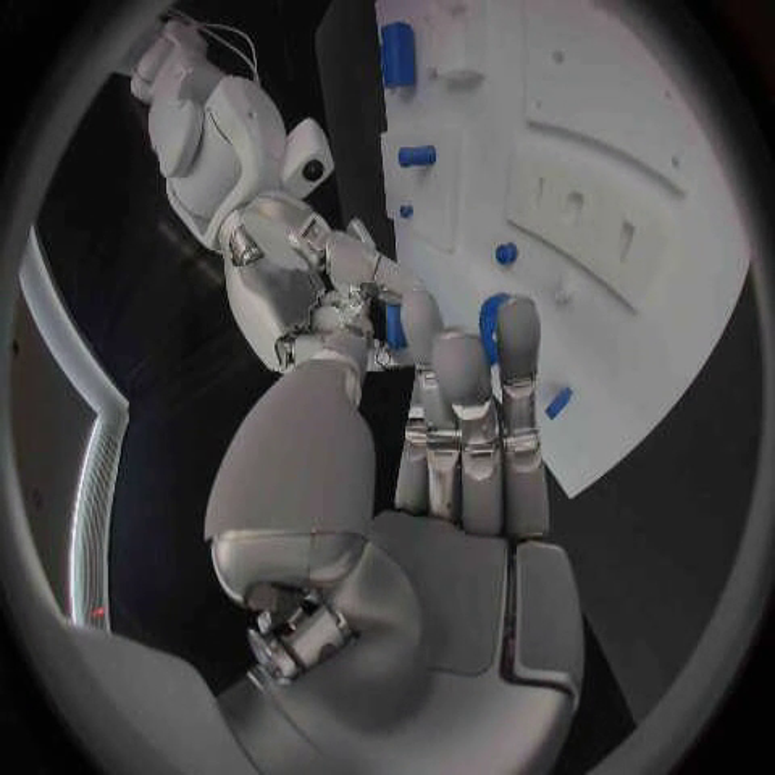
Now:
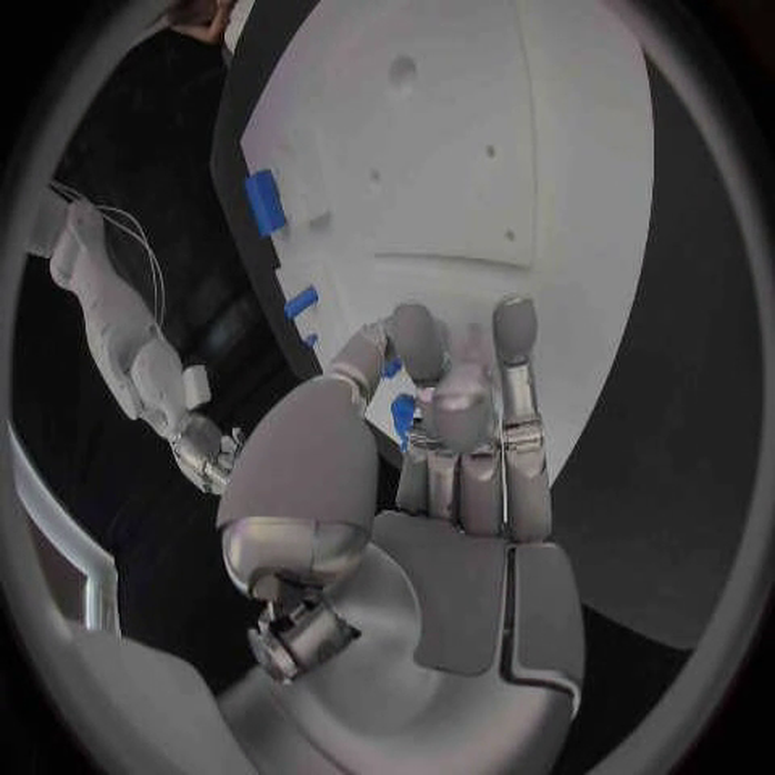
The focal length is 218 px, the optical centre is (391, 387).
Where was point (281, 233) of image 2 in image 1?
[405, 91]
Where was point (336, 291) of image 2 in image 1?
[461, 160]
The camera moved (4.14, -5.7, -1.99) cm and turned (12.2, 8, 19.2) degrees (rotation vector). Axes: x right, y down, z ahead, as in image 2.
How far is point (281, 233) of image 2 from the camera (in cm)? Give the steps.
Match in image 1: (405, 91)
Lens distortion: too large to triangulate
Depth ≈ 22.6 cm
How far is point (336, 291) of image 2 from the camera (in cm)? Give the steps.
Match in image 1: (461, 160)
Lens distortion: too large to triangulate
Depth ≈ 19.9 cm
